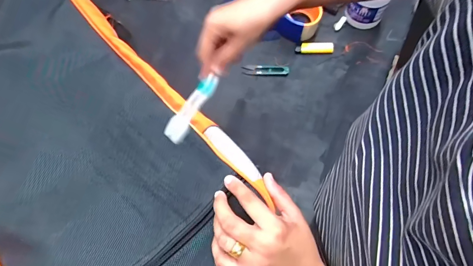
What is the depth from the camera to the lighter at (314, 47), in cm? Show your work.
Opposite edges: (295, 48), (334, 47)
Physical span parallel to the image plane: about 8.4 cm
Span in pixels = sqrt((334 - 295)^2 + (48 - 47)^2) = 39 px
Focal length: about 290 px
Depth = focal length * physical span / span in pixels = 290 * 8.4 / 39 = 62.5 cm
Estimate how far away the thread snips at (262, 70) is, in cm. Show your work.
Opposite edges: (242, 69), (289, 70)
Physical span parallel to the image plane: about 10.1 cm
Span in pixels = sqrt((289 - 242)^2 + (70 - 69)^2) = 47 px
Depth = focal length * physical span / span in pixels = 290 * 10.1 / 47 = 62.3 cm
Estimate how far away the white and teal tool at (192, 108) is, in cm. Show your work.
Opposite edges: (213, 74), (170, 140)
Physical span parallel to the image plane: about 10.4 cm
Span in pixels = sqrt((213 - 170)^2 + (140 - 74)^2) = 79 px
Depth = focal length * physical span / span in pixels = 290 * 10.4 / 79 = 38.2 cm
